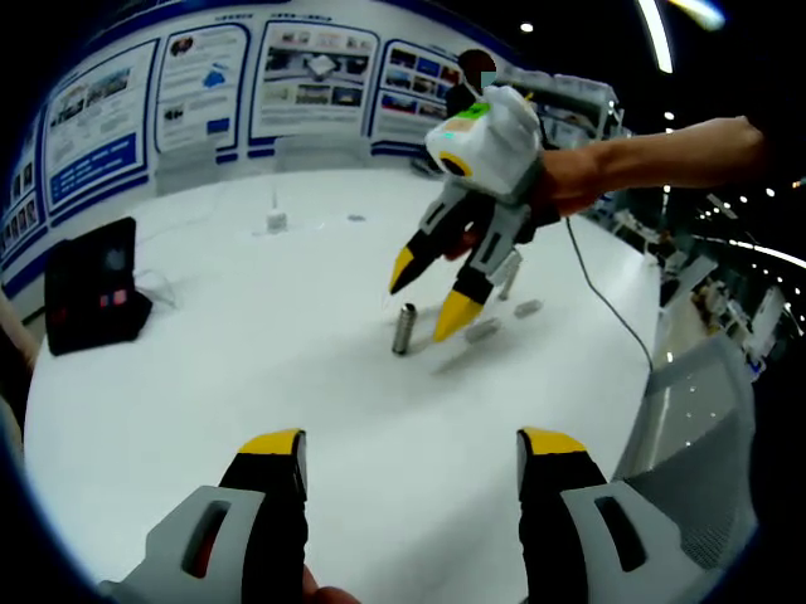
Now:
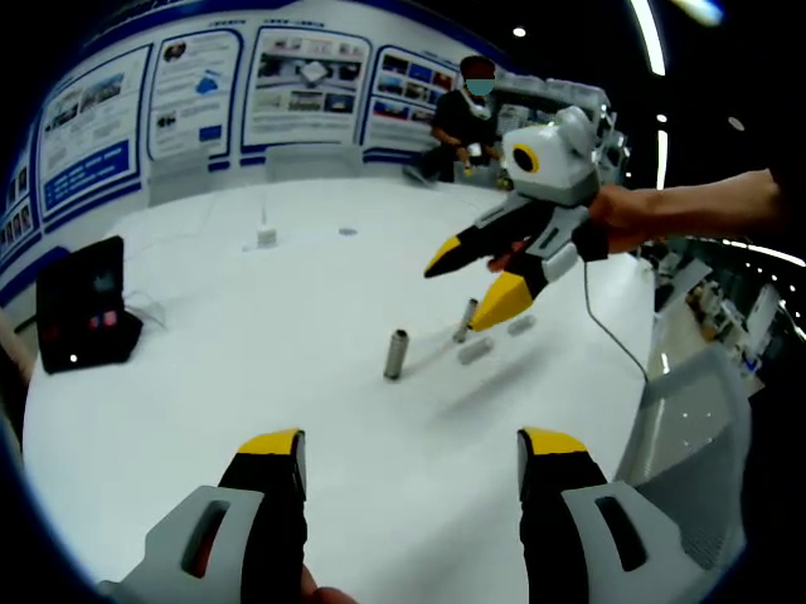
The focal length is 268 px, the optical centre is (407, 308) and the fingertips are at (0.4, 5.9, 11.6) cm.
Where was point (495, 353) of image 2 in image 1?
[502, 334]
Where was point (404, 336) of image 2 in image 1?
[412, 310]
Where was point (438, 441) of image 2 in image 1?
[445, 417]
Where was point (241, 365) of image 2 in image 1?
[248, 344]
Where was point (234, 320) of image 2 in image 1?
[244, 299]
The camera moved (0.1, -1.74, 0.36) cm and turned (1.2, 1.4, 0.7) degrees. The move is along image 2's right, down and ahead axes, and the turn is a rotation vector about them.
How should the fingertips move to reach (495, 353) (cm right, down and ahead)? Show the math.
Same point in image 1: (502, 334)
Lens distortion: too large to triangulate
Estimated depth ≈ 31.1 cm
Right of the camera ≈ 10.8 cm
Down from the camera ≈ 5.6 cm
Offset = (right, down, depth) - fingertips = (10.8, 5.6, 31.1) - (0.4, 5.9, 11.6) = (10.4, -0.3, 19.5) cm
Between the fingers? no
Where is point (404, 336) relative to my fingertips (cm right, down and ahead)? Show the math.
Same point in image 1: (412, 310)
Lens distortion: small
Without the rotation = (412, 310) rotated by (-1.2, -1.4, -0.7) degrees = (406, 316)
Parallax in y = 316 - 336 = -20 px
Pixels from centre = 316 - 308 = 8 px
Depth = (focal length × move down - pixels from centre × move ahead) / parallax = (268 × (-1.74) - 8 × 0.36) / (-20) = (-466.32 - 2.88) / (-20) = -469.2 / (-20) = 23.5 cm
Right of the camera = (x - centre x) × depth / focal length = (404 - 407) × 23.5 / 268 = -0.3 cm
Down from the camera = (y - centre y) × depth / focal length = (336 - 308) × 23.5 / 268 = 2.5 cm
Offset = (right, down, depth) - fingertips = (-0.3, 2.5, 23.5) - (0.4, 5.9, 11.6) = (-0.7, -3.4, 11.9) cm
Between the fingers? no
